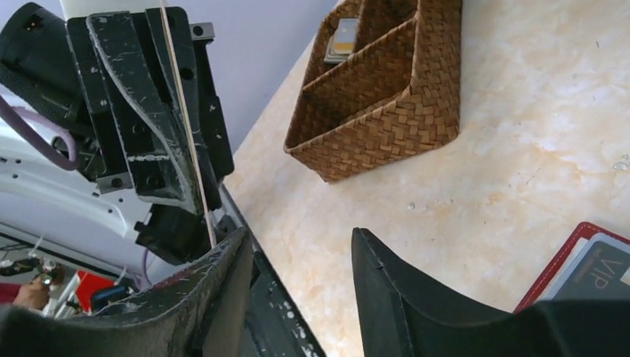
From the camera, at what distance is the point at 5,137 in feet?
1.18

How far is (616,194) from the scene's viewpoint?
0.826 feet

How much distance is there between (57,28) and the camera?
25.9 centimetres

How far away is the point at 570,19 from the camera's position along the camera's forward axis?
34.5 cm

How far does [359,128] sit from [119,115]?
23.6 centimetres

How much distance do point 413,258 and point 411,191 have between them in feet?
0.24

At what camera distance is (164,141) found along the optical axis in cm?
17.3

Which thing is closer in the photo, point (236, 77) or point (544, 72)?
point (544, 72)

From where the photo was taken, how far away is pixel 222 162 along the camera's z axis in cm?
24.1

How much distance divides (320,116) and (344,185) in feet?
0.36

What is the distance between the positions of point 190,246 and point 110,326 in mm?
519

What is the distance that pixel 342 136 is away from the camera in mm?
405

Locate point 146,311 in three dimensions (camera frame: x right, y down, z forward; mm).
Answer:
(-31, 24, 70)

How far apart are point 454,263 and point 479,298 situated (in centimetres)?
3.6

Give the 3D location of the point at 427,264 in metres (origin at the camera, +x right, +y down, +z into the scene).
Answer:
(0.098, 0.075, 0.335)

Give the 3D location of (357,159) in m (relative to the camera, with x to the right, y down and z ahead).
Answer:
(0.048, -0.021, 0.437)

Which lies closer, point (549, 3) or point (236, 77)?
point (549, 3)

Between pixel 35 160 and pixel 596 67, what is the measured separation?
55.1 centimetres

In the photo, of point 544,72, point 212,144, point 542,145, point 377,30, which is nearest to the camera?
point 212,144

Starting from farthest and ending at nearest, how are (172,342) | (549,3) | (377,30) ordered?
(377,30) > (549,3) > (172,342)

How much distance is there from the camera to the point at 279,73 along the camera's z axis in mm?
857

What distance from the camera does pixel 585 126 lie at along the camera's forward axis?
288 millimetres

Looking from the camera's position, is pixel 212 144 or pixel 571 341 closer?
pixel 571 341
